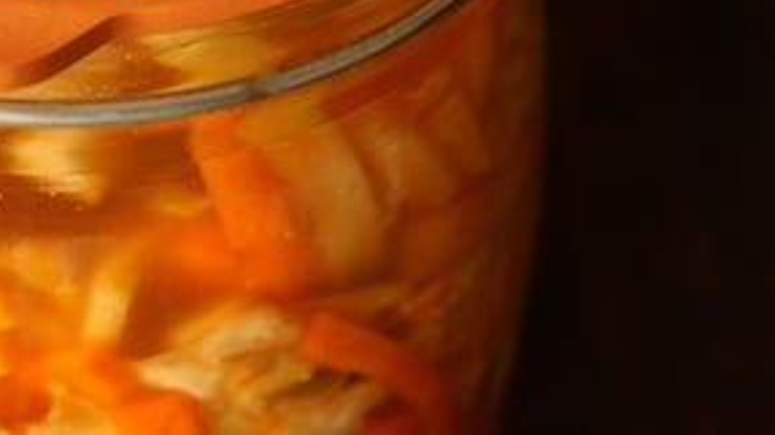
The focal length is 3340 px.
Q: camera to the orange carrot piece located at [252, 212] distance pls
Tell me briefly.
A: Roughly 340 millimeters.
